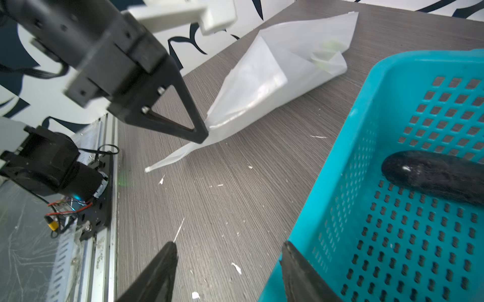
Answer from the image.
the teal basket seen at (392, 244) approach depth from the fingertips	2.1 inches.
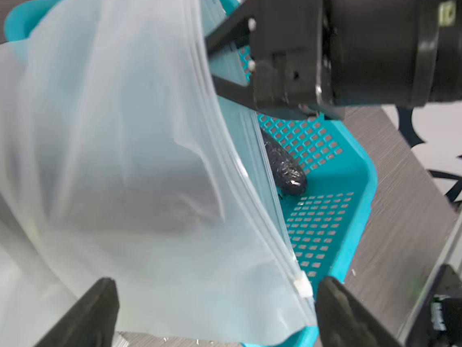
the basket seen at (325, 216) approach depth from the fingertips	7.4 inches.
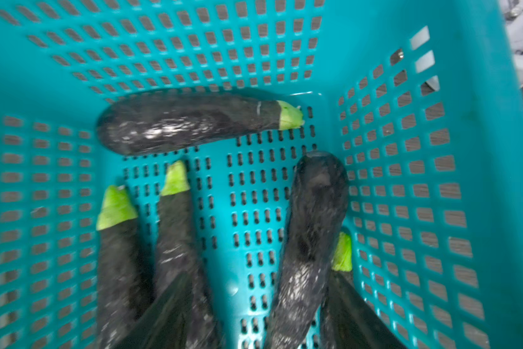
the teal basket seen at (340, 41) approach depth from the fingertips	3.4 inches.
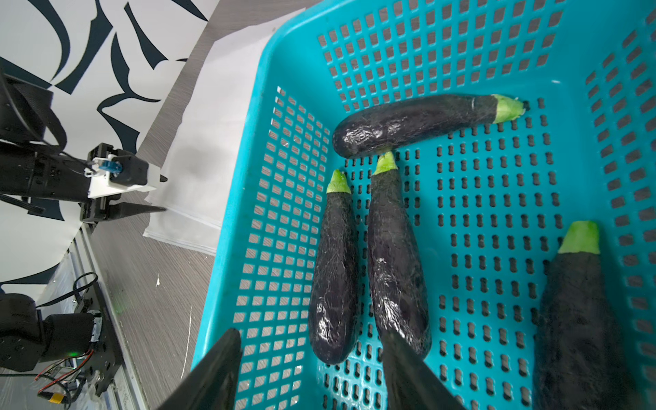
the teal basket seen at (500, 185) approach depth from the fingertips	4.2 inches.
